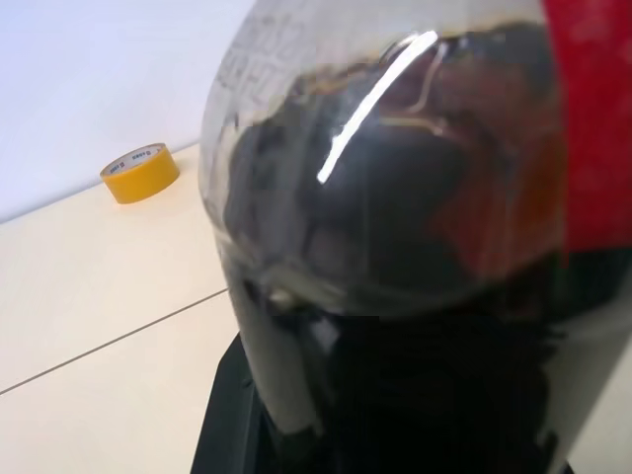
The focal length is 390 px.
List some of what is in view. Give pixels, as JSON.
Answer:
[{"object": "dark drink", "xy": [415, 327]}]

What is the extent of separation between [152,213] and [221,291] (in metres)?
0.212

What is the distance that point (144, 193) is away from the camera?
0.489 metres

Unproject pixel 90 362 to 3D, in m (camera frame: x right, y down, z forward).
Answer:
(-0.157, 0.087, 0.268)

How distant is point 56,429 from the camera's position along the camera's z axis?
229mm

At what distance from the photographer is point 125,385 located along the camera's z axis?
0.240 m

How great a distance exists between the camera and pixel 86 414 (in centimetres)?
23.1

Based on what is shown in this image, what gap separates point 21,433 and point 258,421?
25.5 centimetres

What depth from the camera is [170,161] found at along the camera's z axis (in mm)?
515

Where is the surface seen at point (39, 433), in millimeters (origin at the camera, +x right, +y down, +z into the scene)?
(-165, 117, 230)

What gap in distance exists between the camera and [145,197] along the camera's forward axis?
492 mm

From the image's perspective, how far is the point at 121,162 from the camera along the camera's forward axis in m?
0.537

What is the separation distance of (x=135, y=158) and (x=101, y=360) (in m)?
0.352

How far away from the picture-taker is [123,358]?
260mm
